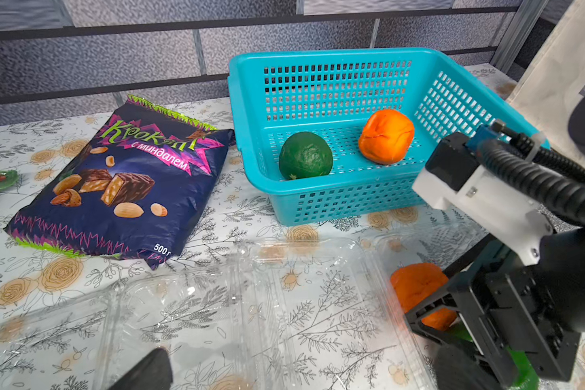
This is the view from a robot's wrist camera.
[request] How much farther forward along the gripper's pointing direction is the teal basket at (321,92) than the fingertips?
[reply] 40.2cm
[request] How much farther forward along the gripper's pointing direction is the dark green fruit at (304,155) than the fingertips?
[reply] 25.1cm
[request] how much to nudge the hand left or right for the dark green fruit at (304,155)
[reply] Right: 0.7cm
[request] Tell me how to nudge the arm so it's aiming right at the teal basket.
[reply] Right: 3.5cm; up: 3.9cm
